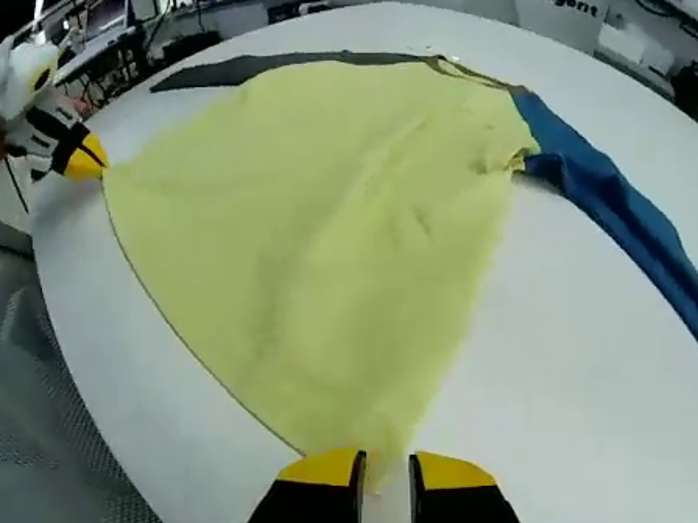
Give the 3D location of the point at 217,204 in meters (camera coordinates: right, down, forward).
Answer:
(-0.092, -0.042, 0.216)

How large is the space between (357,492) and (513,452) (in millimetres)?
80

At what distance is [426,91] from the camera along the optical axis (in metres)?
0.307

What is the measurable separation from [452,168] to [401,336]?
0.135m

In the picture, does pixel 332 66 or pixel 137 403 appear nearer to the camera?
pixel 137 403

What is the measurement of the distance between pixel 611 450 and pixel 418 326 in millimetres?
122

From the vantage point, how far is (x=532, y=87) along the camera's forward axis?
0.354 metres

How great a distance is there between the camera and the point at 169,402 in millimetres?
135

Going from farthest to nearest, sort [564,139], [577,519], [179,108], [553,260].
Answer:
[179,108]
[564,139]
[553,260]
[577,519]

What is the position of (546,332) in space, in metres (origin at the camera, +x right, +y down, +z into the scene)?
(0.102, 0.035, 0.146)

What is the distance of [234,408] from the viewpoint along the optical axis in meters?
0.134

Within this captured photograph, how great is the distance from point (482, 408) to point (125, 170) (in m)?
0.365

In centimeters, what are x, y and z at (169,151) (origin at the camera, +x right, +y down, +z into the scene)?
(-17.7, -11.2, 27.7)

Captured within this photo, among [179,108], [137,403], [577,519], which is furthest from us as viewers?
[179,108]

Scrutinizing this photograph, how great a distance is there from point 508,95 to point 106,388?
441mm

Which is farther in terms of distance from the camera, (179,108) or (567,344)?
(179,108)

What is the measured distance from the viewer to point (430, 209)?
7.75 inches

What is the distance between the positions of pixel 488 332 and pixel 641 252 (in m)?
0.158

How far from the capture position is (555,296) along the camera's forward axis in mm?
159

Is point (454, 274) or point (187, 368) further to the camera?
point (454, 274)

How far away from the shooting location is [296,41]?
0.502 meters

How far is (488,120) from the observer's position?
10.53 inches

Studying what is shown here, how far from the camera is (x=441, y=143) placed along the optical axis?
0.242 m
